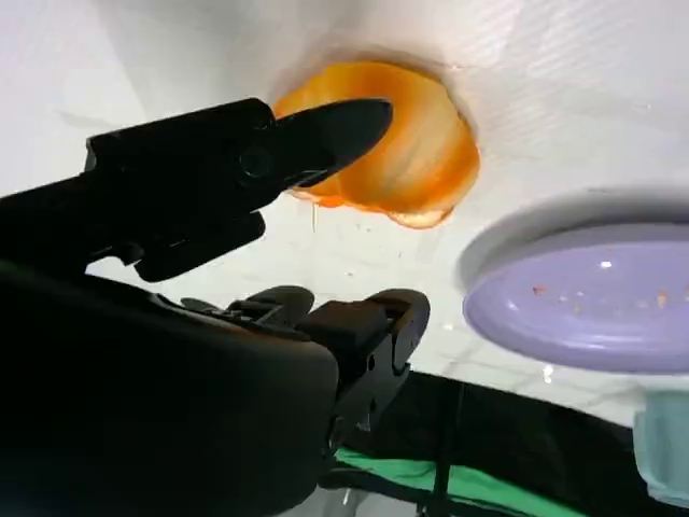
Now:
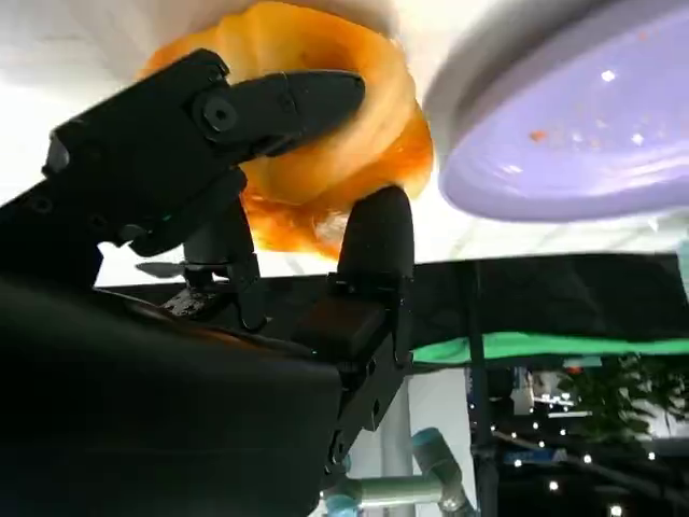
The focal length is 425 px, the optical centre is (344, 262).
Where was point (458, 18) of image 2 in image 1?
[505, 207]
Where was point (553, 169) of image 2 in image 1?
[544, 318]
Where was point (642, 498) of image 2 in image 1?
out of view
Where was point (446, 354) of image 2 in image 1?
[410, 474]
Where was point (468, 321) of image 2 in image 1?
[441, 444]
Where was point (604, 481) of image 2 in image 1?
out of view
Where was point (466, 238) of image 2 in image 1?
[463, 359]
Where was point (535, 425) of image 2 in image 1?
out of view
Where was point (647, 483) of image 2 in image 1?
out of view
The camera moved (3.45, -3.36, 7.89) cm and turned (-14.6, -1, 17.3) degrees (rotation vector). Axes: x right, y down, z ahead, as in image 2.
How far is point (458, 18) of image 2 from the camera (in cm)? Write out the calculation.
Same point in image 1: (505, 207)
Lens distortion: small
Corrected for the turn = (505, 207) rotated by (14.6, 1, -17.3) degrees = (484, 39)
Parallax in x = 484 - 458 = 26 px
Pixels from centre = 484 - 344 = 140 px
Depth = (focal length × move right - pixels from centre × move ahead) / parallax = (425 × 3.45 - 140 × 7.89) / 26 = (1466.25 - 1104.6) / 26 = 361.65 / 26 = 13.9 cm
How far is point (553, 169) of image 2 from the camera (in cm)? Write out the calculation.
Same point in image 1: (544, 318)
Lens distortion: small
Corrected for the turn = (544, 318) rotated by (14.6, 1, -17.3) degrees = (548, 146)
Parallax in y = 146 - 169 = -23 px
Pixels from centre = 146 - 262 = -116 px
Depth = (focal length × move down - pixels from centre × move ahead) / parallax = (425 × (-3.36) - (-116) × 7.89) / (-23) = (-1428 - (-915.24)) / (-23) = -512.76 / (-23) = 22.3 cm
